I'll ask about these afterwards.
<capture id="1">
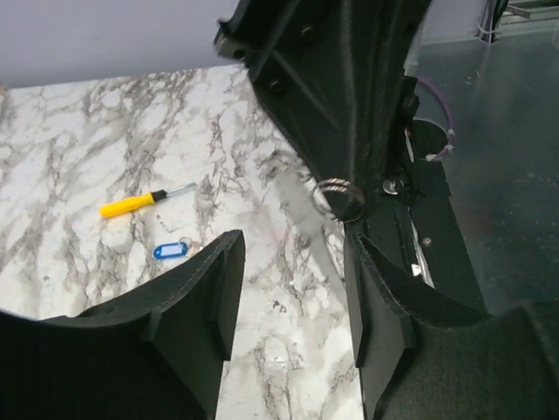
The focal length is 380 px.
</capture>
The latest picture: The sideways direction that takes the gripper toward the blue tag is left.
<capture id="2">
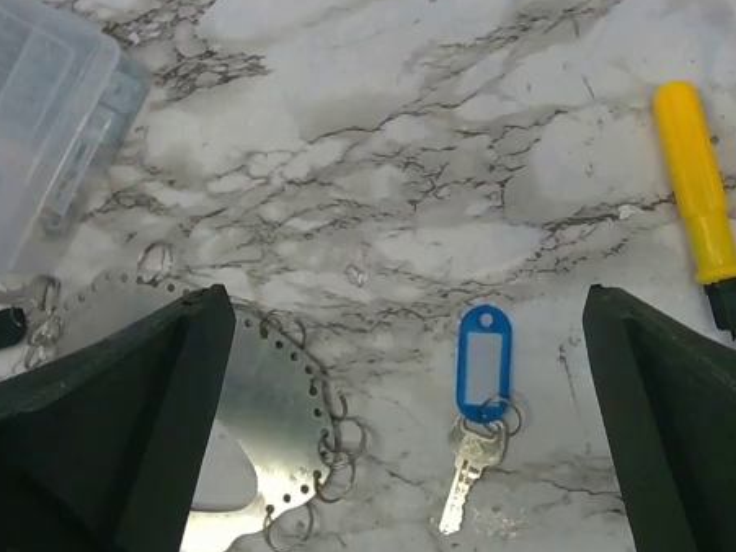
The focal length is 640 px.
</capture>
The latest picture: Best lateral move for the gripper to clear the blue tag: left.
